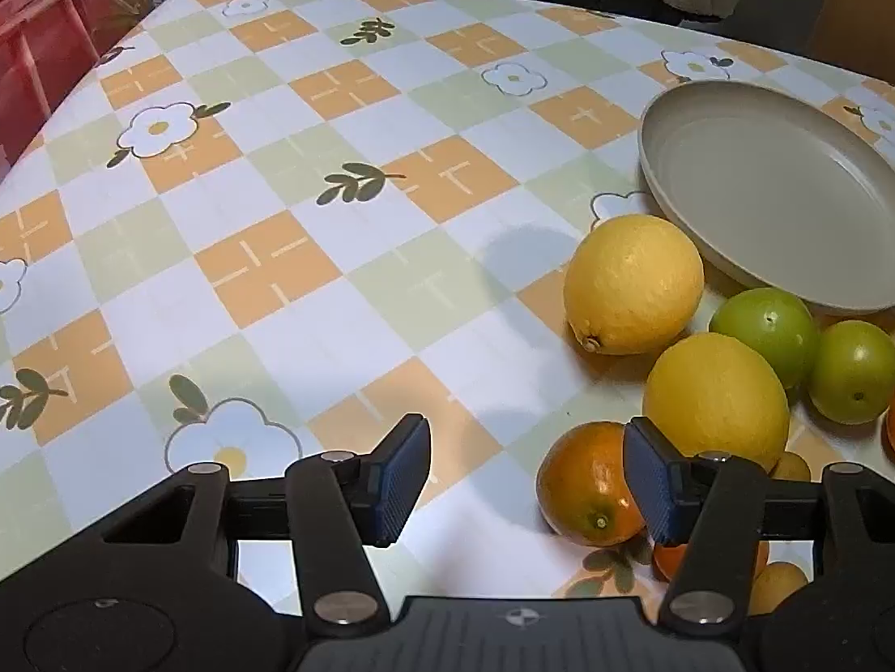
Prompt: The beige plate at (777, 192) stays put; if you carried the lemon at (633, 280) there, would you move it right or left across the image?
Response: right

Prompt: In this wrist-camera image, is the lemon at (633, 280) closer to the camera than the beige plate at (777, 192) or farther from it?
Response: closer

Prompt: camera-relative depth of the beige plate at (777, 192) versus the green fruit at (764, 317): farther or closer?
Response: farther

Prompt: Judging by the image, which way, down or up, should the green fruit at (764, 317) go to reach the beige plate at (777, 192)?
Response: up

Prompt: Does the lemon at (633, 280) have a width smaller than 2 cm? Reply YES or NO.
Response: NO

